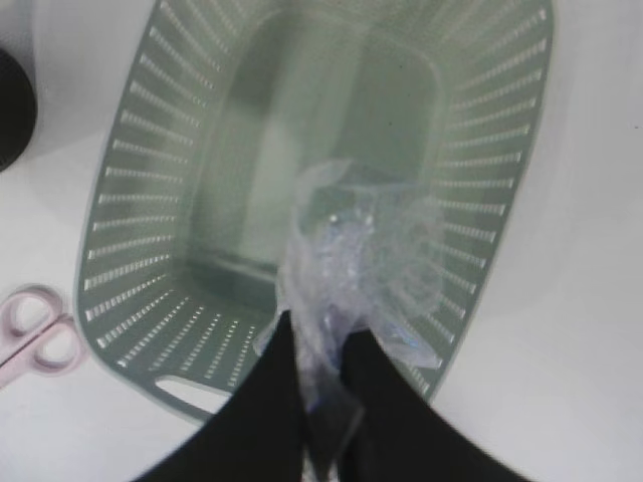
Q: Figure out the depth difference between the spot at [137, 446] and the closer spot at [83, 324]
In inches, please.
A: Along the depth axis, the spot at [137, 446] lies beyond the spot at [83, 324] by 3.9 inches.
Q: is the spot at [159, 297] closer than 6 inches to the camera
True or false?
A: false
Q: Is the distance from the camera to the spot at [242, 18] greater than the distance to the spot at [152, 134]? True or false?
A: true
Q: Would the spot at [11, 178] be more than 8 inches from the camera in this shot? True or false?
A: true
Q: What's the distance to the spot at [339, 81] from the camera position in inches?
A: Looking through the camera, the spot at [339, 81] is about 10.9 inches away.
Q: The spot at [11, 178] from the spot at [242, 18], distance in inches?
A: The distance of the spot at [11, 178] from the spot at [242, 18] is about 6.1 inches.
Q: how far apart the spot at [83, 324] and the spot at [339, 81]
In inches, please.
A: Straight-line distance, the spot at [83, 324] to the spot at [339, 81]: 7.0 inches.
